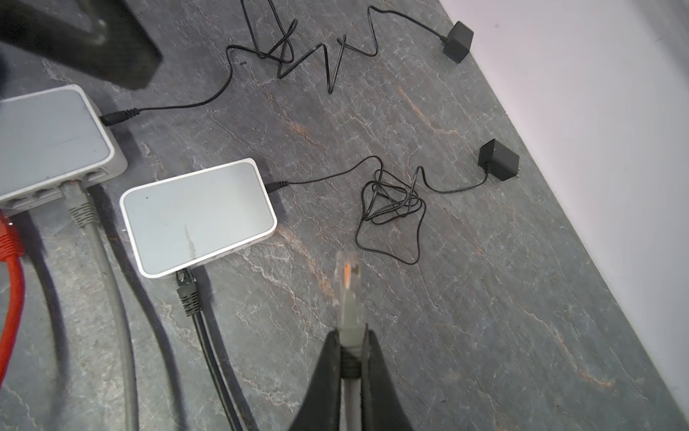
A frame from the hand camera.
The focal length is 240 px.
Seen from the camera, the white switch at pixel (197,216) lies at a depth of 0.198 metres.
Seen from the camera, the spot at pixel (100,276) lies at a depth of 0.185 metres.
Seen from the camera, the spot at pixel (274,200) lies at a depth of 0.245 metres.
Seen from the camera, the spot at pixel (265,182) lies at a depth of 0.246 metres.
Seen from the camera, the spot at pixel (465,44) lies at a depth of 0.387 metres.
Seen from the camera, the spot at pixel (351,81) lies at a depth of 0.321 metres.
